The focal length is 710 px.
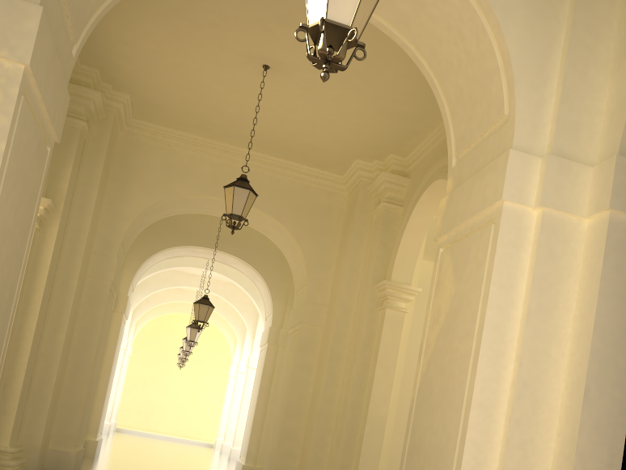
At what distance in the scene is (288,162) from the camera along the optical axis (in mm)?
14294

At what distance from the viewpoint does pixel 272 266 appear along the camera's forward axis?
61.0 ft

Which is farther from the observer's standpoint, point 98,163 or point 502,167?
point 98,163

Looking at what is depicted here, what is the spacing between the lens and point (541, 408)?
5284 millimetres

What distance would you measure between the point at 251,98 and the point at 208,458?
16.0m

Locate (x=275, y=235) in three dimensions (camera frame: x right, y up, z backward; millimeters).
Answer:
(-773, -20, -15019)

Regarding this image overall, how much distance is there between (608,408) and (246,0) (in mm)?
6763

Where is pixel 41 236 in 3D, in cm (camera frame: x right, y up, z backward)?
(-422, -6, -1148)

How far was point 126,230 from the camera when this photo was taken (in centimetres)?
1356

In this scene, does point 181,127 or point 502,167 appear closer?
point 502,167

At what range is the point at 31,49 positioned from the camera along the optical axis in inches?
204

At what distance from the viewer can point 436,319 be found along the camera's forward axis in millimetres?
6518

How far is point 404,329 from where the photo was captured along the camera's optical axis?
1236cm

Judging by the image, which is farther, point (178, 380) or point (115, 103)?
point (178, 380)

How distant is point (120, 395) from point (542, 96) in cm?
3018

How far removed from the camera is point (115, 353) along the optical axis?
57.1 feet

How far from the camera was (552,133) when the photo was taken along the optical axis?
231 inches

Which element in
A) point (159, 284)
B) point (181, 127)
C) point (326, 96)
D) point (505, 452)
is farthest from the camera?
point (159, 284)

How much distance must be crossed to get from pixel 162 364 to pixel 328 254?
2687 centimetres

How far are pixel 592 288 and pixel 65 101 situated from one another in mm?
4645

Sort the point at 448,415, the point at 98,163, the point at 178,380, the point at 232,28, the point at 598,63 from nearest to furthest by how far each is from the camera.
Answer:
the point at 448,415 → the point at 598,63 → the point at 232,28 → the point at 98,163 → the point at 178,380

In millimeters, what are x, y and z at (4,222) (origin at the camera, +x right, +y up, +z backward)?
(-2201, 74, -5303)

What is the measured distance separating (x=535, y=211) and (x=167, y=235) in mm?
13575
